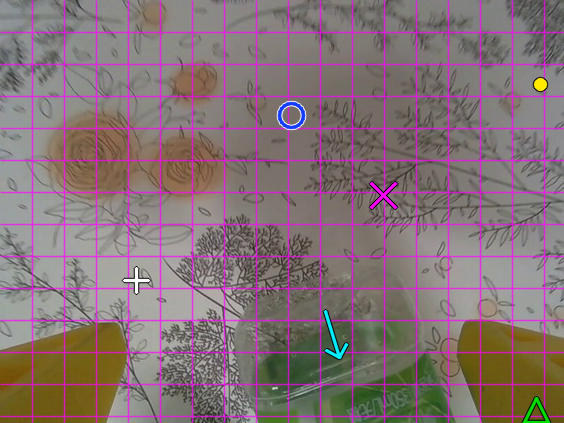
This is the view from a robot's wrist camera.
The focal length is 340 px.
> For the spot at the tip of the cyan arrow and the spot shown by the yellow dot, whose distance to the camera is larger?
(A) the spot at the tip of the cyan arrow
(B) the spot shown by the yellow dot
B
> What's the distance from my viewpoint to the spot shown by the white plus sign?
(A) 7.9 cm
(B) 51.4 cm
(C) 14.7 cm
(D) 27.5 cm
C
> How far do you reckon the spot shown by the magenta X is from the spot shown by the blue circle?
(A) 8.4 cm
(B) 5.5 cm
B
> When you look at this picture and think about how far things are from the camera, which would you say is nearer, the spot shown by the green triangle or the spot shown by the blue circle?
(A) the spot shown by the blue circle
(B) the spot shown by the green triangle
B
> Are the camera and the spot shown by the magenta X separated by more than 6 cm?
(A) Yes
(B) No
A
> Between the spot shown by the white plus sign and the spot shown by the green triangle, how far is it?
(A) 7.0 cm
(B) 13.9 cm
B
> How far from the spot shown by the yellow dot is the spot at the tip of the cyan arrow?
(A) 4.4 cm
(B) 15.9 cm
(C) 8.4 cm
B
